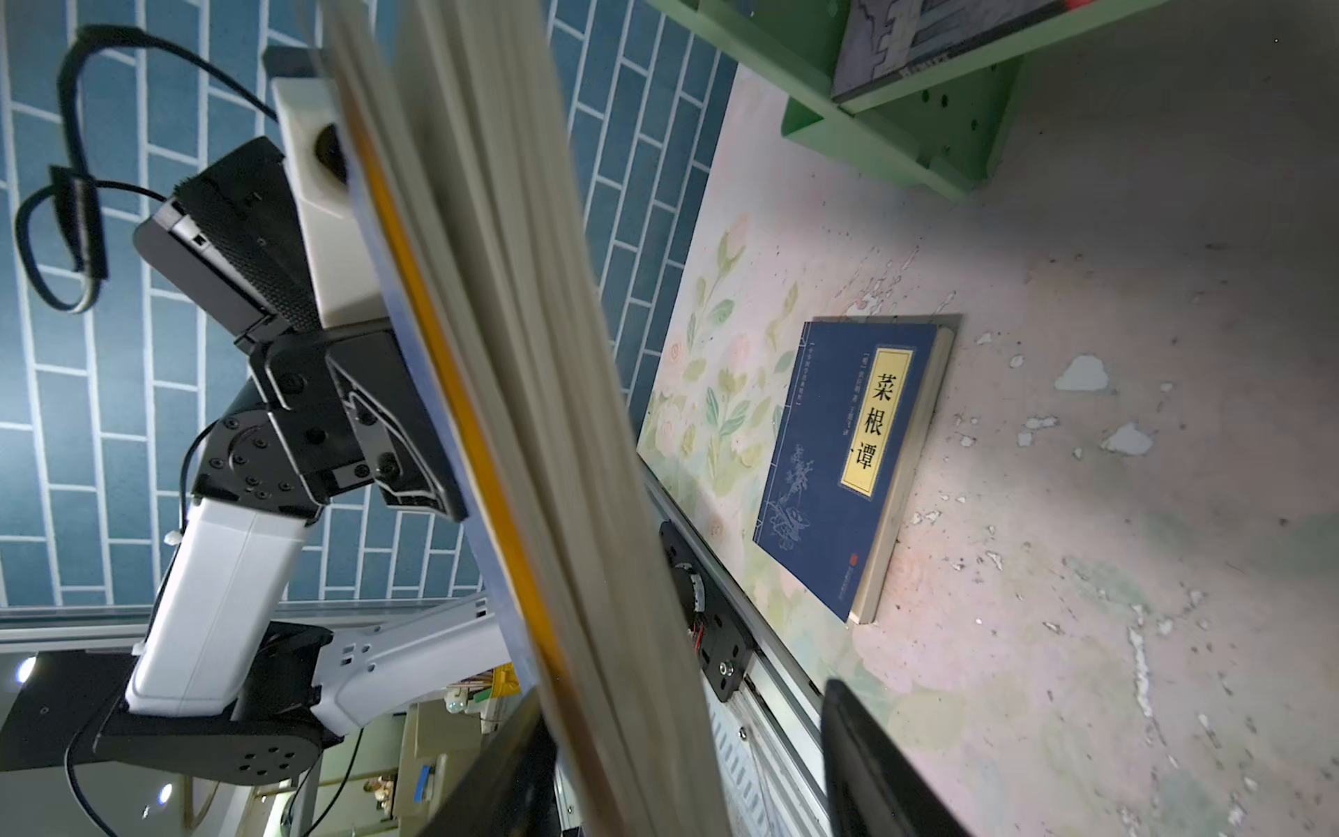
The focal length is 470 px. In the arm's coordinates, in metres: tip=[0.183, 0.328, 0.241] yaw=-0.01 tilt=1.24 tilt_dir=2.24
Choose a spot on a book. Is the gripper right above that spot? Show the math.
Book: pixel (867, 376)
Where the gripper would land: (1152, 661)
Offset right in the picture ≈ -0.102 m
Offset up in the picture ≈ 0.167 m
Picture right, in the arm's axes = (cos(yaw), sin(yaw)) = (cos(-0.01), sin(-0.01)) = (1.000, -0.010)
Picture up, in the arm's axes = (-sin(yaw), cos(yaw)) = (0.010, 1.000)
Move = offset right * picture right + offset up * picture up = -0.102 * (1.000, -0.010) + 0.167 * (0.010, 1.000) = (-0.100, 0.168) m
New position = tip + move = (0.183, 0.328) + (-0.100, 0.168) = (0.083, 0.496) m
Distance to move = sqrt((-0.100)^2 + 0.168^2) = 0.196 m
Lined up (within 0.02 m)? 0.196 >= 0.02, so no
